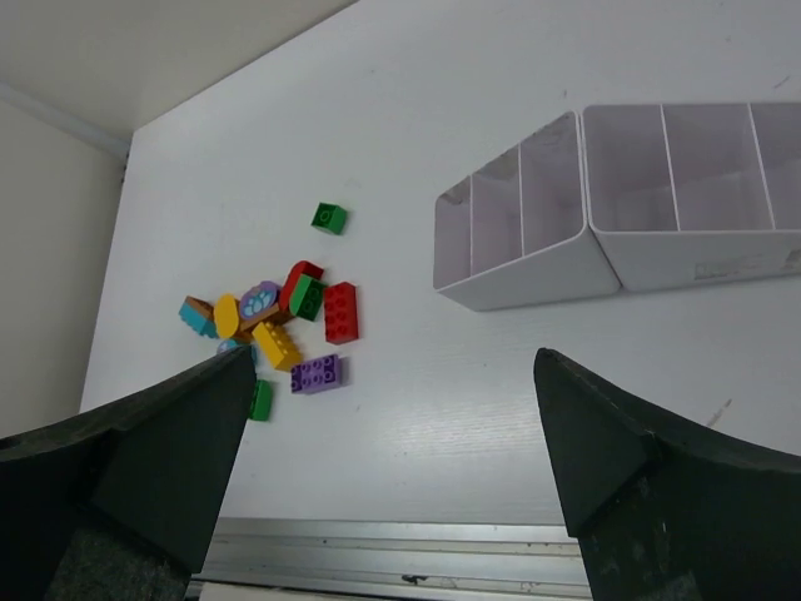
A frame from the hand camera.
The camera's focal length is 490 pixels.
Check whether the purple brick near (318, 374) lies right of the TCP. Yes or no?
No

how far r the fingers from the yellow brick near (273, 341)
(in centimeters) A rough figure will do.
44cm

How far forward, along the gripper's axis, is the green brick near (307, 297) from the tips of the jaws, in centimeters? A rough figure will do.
28cm

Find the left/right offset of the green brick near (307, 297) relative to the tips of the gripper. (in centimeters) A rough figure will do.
Left by 11cm

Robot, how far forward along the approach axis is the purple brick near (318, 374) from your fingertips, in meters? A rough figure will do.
0.19m

